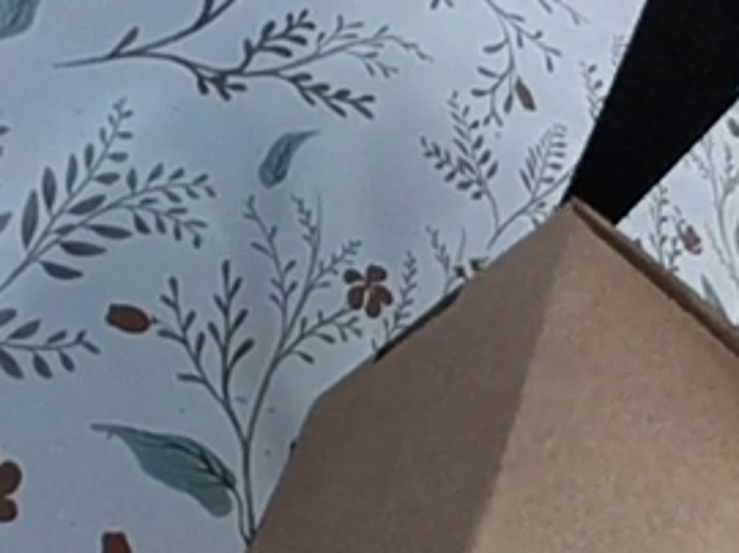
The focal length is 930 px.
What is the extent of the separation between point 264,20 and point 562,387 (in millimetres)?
159

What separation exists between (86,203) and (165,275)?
2.3 cm

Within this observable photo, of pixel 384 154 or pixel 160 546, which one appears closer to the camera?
pixel 160 546

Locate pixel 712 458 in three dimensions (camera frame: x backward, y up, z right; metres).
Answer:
(-0.129, -0.026, 0.051)

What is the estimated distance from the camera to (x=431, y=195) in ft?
0.825

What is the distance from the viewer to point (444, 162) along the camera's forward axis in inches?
10.22

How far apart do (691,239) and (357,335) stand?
152 mm

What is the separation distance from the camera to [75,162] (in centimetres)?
19.7

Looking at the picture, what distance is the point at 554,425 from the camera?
0.116 m

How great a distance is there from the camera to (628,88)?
0.141m

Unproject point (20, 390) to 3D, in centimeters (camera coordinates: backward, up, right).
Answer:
(-17.1, -2.2, -6.7)

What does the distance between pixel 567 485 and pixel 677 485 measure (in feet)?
0.068

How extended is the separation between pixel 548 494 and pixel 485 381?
0.021 meters

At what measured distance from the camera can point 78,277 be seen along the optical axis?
0.187 meters

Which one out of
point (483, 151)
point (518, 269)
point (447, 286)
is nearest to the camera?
point (518, 269)

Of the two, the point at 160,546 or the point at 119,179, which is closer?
the point at 160,546

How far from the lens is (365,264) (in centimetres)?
23.0

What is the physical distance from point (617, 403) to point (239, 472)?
9.4cm

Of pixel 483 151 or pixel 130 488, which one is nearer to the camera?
pixel 130 488

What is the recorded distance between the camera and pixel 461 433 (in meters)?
0.124

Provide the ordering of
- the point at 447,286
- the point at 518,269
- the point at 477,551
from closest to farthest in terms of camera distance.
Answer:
the point at 477,551, the point at 518,269, the point at 447,286

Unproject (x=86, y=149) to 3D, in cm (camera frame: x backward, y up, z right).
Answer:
(-19.9, 2.8, -6.3)

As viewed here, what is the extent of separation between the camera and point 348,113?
24.7cm
